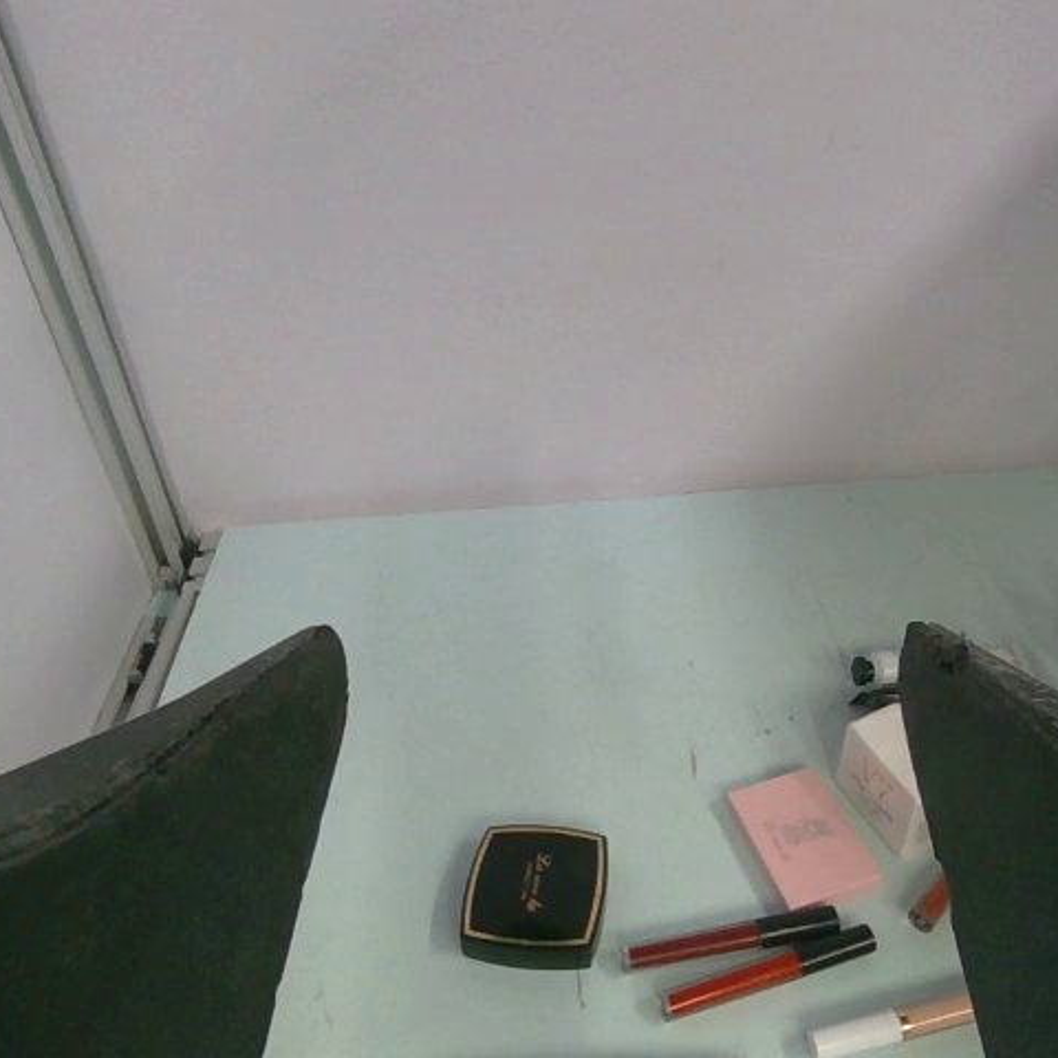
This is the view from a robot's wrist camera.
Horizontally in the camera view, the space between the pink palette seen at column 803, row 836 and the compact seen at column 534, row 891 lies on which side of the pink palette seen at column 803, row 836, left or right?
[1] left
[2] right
1

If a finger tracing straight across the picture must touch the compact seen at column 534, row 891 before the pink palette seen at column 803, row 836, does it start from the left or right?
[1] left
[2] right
1

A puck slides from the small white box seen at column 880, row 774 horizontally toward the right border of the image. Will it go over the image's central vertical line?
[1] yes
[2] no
2

